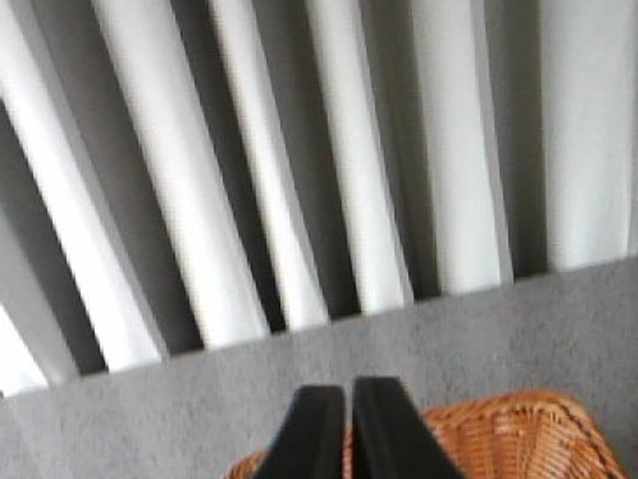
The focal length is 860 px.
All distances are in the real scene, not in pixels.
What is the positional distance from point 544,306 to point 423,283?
0.377 ft

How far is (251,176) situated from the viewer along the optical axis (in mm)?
737

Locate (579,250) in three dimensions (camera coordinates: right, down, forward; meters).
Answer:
(0.241, 0.010, 0.786)

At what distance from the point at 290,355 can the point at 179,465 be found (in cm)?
14.0

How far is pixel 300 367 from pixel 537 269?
0.25 meters

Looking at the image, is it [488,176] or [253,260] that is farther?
[253,260]

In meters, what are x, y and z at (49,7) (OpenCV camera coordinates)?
(-0.200, -0.172, 0.651)

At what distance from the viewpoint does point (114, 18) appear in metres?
0.64

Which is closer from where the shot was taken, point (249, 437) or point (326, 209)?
point (249, 437)

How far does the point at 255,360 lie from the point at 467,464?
259 mm

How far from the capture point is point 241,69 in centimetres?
65.5

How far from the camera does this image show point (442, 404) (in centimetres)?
67.8

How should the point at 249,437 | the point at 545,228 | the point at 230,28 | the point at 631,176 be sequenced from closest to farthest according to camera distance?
1. the point at 230,28
2. the point at 249,437
3. the point at 631,176
4. the point at 545,228

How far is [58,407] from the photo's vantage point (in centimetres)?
76.9

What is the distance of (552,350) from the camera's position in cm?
70.4

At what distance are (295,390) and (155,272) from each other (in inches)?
6.61

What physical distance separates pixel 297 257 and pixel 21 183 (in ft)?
0.78

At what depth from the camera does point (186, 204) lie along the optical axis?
72.2 cm

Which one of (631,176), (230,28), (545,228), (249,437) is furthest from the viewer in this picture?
(545,228)

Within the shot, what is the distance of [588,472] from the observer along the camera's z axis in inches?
20.39

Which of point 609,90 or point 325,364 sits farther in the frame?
point 325,364

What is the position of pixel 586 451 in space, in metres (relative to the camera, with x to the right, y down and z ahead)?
(0.164, 0.130, 0.524)

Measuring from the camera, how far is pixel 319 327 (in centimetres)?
79.2
